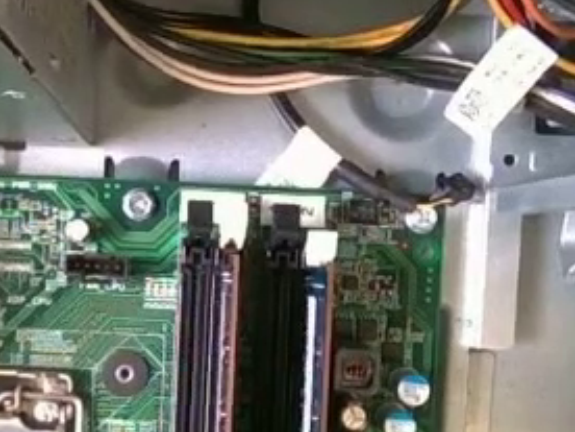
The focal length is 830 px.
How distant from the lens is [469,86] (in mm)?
197

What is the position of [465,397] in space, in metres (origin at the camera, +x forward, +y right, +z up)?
(0.231, 0.048, -0.050)

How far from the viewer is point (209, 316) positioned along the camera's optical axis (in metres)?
0.202

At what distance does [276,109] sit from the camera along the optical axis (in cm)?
22.3

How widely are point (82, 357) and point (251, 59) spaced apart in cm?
8.7

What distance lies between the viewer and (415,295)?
0.219 metres

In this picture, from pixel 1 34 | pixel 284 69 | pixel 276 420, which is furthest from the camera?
pixel 284 69

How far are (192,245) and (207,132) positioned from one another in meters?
0.038

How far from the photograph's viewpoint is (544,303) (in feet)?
0.788

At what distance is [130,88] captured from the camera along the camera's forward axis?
0.219 metres

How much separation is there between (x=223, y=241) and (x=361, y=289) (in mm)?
40

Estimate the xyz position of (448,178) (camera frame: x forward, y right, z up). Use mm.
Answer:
(219, 40, 9)

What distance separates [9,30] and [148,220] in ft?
0.352

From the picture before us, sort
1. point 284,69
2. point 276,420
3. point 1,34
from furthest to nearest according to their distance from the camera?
point 284,69
point 276,420
point 1,34

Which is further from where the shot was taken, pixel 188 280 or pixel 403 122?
pixel 403 122

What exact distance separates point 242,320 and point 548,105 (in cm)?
8.9

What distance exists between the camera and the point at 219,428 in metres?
0.193

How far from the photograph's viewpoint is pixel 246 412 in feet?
0.638

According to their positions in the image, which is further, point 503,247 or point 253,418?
point 503,247

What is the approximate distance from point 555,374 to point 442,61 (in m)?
0.093

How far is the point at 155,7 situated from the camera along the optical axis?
0.722 feet

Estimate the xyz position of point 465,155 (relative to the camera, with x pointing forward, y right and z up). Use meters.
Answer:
(0.231, 0.047, 0.016)
